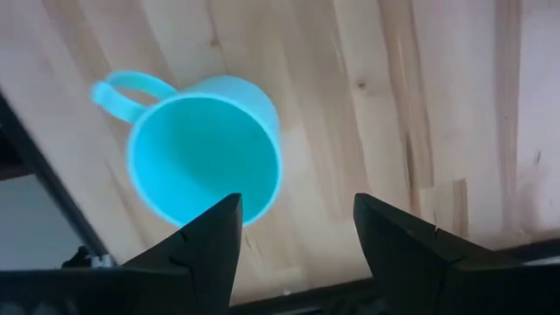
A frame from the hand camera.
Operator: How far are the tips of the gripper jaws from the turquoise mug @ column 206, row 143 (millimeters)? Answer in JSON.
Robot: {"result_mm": 149}
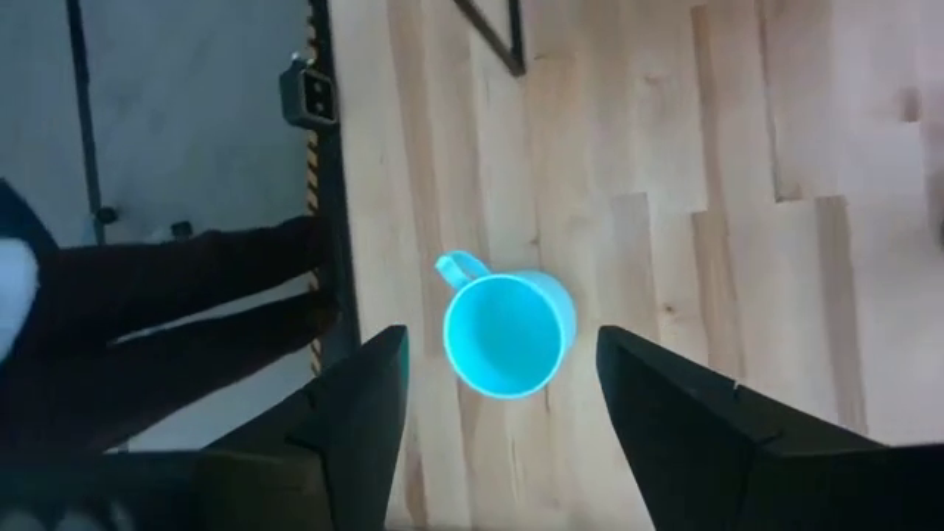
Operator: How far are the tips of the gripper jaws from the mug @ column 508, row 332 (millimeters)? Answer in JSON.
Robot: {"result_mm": 306}
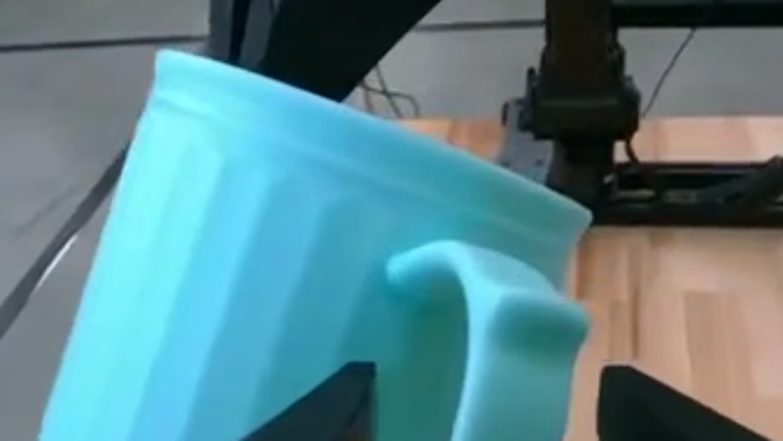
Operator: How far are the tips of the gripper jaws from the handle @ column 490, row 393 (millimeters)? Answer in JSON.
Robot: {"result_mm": 20}
